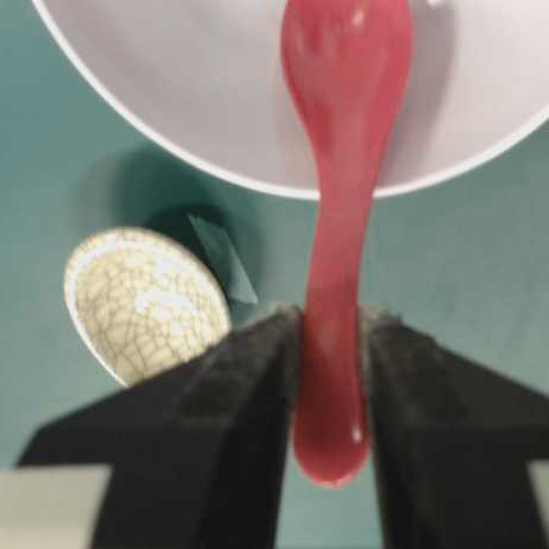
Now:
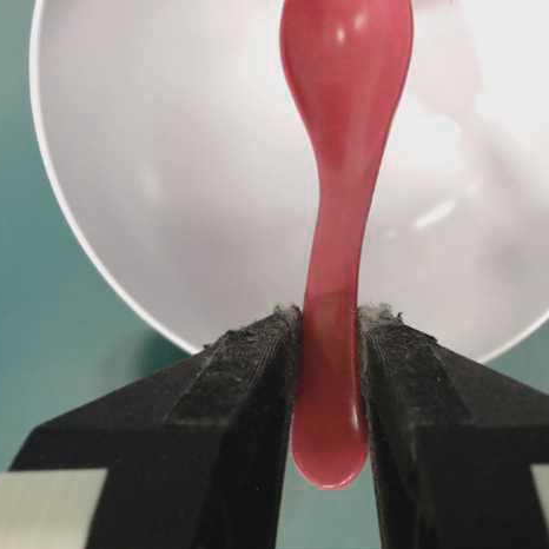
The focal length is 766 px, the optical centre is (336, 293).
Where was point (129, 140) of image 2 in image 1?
out of view
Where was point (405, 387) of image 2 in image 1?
on the gripper
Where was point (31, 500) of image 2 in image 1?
on the gripper
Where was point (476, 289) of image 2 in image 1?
[477, 81]
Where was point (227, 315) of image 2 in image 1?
[211, 107]
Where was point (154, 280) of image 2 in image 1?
[133, 63]
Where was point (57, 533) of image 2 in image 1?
on the gripper
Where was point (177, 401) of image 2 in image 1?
on the gripper
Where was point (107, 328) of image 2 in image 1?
[84, 147]
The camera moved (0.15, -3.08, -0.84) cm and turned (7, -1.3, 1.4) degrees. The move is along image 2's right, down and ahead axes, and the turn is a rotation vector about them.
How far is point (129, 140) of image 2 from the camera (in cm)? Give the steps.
Same point in image 1: out of view, so can't triangulate
Depth ≈ 21.4 cm
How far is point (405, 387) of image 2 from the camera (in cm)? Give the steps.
Same point in image 1: it moves with the camera, so can't triangulate
Depth ≈ 10.0 cm
